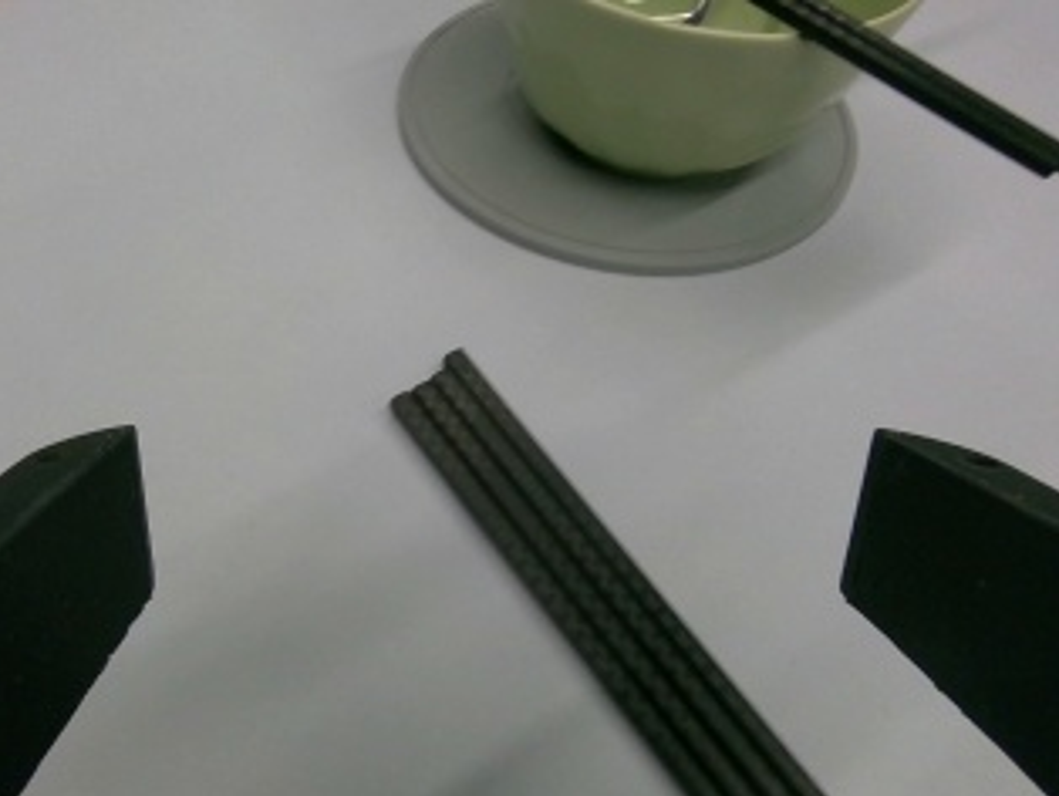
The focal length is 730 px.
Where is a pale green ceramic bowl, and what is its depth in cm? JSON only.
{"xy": [676, 99], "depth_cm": 19.1}
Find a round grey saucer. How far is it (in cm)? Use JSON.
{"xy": [608, 220], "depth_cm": 22.7}
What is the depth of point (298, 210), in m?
0.23
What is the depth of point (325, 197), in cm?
23.7
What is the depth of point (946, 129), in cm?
26.1
